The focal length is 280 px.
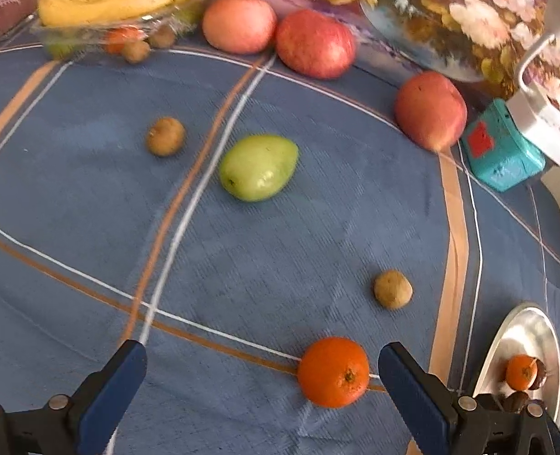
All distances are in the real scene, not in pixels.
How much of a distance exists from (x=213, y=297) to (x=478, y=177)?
0.313 metres

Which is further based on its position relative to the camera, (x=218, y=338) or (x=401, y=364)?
(x=218, y=338)

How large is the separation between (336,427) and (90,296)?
16.6 cm

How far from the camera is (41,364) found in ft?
0.342

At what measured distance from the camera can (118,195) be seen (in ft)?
0.516

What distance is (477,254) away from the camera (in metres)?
0.210

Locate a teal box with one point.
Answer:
(502,154)

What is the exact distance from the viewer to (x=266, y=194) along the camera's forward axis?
0.540 feet

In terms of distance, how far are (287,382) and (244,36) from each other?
0.920ft

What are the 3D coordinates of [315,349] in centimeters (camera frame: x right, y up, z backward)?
(1.9, -6.1, -13.2)

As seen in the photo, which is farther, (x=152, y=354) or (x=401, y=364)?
(x=152, y=354)

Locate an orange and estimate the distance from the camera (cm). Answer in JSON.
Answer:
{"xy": [333, 373], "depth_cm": 12.1}

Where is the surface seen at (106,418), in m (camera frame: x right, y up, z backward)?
(-0.050, -0.054, -0.055)

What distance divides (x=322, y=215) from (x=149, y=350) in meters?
0.135

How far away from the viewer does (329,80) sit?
10.06 inches

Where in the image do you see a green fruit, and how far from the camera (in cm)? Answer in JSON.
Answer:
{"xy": [259, 167], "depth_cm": 15.5}

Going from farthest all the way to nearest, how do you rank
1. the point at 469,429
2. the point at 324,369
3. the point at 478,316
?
1. the point at 478,316
2. the point at 324,369
3. the point at 469,429

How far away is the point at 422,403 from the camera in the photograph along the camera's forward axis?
0.214ft

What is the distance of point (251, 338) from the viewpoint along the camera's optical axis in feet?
0.477

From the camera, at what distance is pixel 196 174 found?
17.6 centimetres
